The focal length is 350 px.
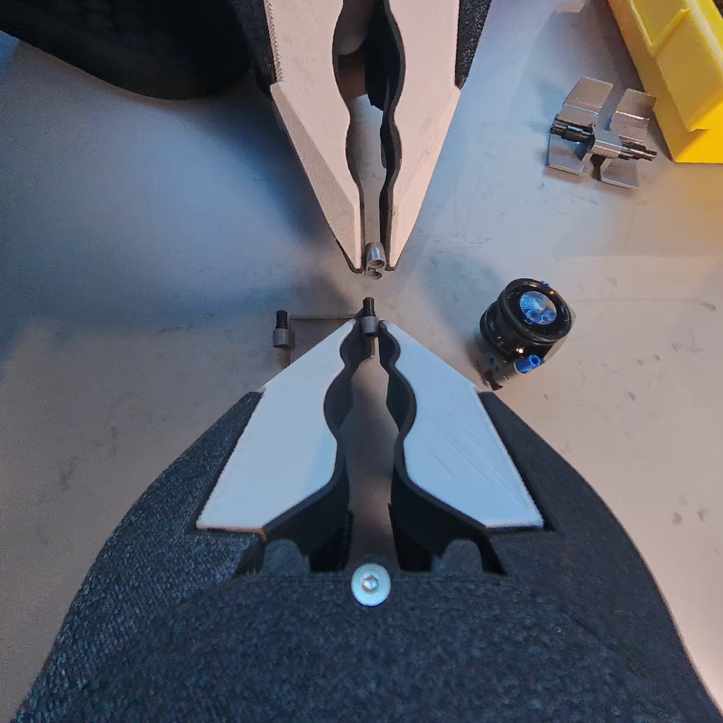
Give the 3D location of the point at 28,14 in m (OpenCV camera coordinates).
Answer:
(-0.187, -0.196, 0.202)

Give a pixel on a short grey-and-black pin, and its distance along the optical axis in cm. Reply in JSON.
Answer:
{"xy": [368, 318], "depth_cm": 14.4}

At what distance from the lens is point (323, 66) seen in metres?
0.112

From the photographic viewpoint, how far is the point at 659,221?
0.648 feet

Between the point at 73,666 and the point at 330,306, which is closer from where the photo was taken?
the point at 73,666

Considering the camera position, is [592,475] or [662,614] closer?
[662,614]

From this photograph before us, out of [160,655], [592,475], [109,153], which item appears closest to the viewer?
[160,655]

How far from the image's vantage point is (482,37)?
240mm

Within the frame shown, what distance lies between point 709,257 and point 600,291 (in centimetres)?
7.6

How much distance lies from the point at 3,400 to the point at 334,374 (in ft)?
0.492

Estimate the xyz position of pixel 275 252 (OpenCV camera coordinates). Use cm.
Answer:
(-4.4, -5.6, 18.0)

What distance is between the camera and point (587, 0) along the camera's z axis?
25.9cm

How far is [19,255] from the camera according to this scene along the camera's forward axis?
173 mm

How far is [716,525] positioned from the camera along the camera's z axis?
0.147 meters

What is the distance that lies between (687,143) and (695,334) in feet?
0.394

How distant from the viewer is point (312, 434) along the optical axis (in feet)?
0.272

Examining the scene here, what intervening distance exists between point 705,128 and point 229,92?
273mm

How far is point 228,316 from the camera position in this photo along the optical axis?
0.168 metres
